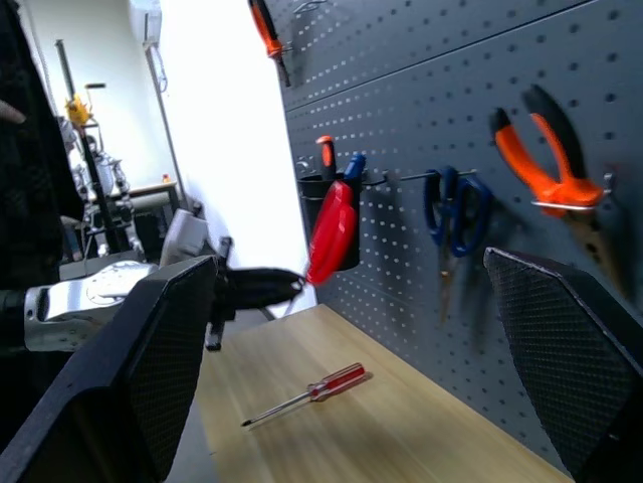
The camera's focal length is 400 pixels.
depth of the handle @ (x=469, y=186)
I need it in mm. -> approximately 355mm
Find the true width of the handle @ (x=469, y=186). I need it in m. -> approximately 0.031m
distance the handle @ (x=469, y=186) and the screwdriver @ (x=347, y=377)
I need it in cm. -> approximately 32.9cm
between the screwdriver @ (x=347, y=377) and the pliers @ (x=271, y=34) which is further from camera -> the pliers
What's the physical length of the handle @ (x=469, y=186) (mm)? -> approximately 71mm
